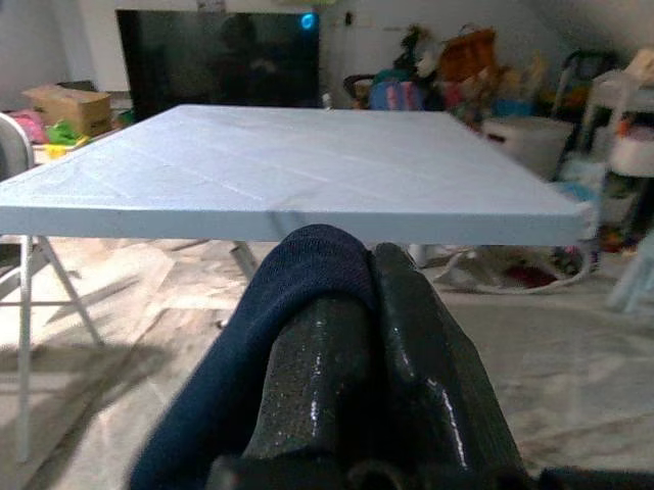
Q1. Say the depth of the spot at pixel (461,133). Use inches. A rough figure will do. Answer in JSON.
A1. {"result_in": 31}

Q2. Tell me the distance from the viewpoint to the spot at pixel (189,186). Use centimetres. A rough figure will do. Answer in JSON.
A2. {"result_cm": 50}

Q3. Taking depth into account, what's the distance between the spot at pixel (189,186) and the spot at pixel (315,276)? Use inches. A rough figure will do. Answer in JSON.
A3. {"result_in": 18}

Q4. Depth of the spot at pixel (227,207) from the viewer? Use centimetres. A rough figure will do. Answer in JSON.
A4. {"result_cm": 44}

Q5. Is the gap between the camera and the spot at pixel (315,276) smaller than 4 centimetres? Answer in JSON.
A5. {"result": false}

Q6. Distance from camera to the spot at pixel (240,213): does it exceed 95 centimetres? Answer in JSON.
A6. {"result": false}

